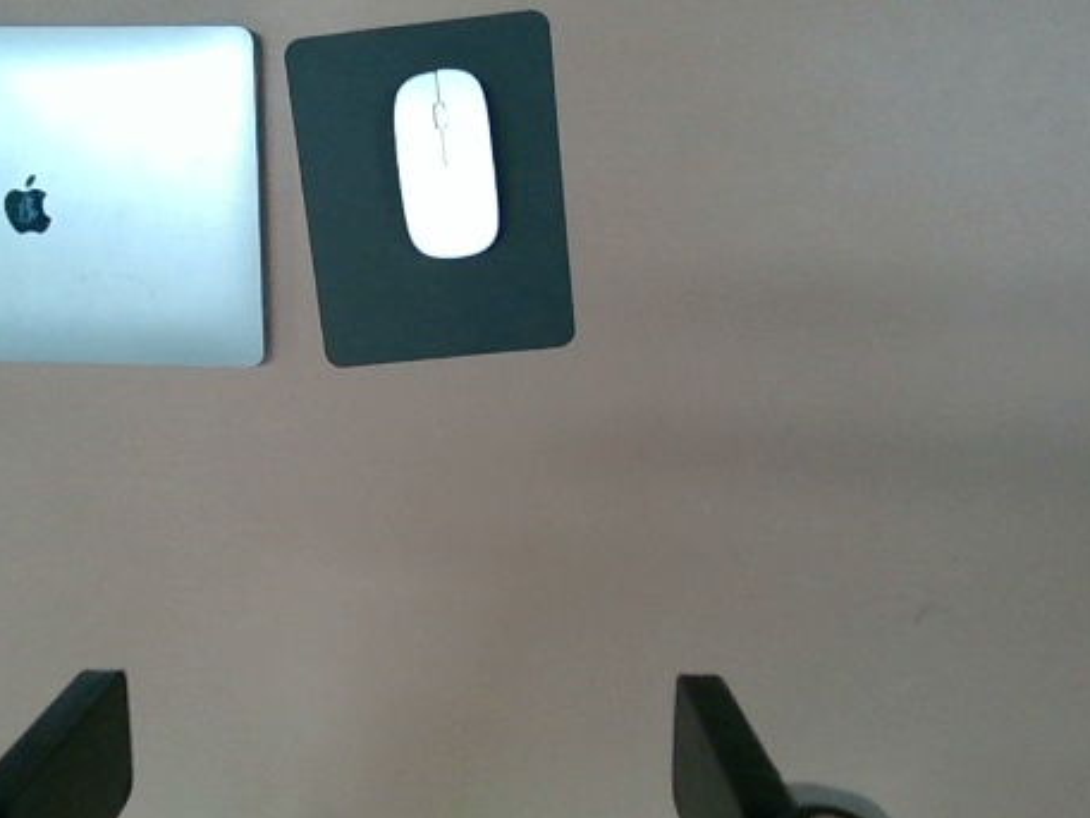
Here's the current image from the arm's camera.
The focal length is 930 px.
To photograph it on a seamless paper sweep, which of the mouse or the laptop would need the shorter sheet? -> the mouse
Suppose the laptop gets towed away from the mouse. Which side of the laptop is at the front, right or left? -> left
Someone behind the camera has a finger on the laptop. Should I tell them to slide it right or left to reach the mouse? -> right
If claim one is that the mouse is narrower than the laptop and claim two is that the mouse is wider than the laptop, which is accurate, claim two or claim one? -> claim one
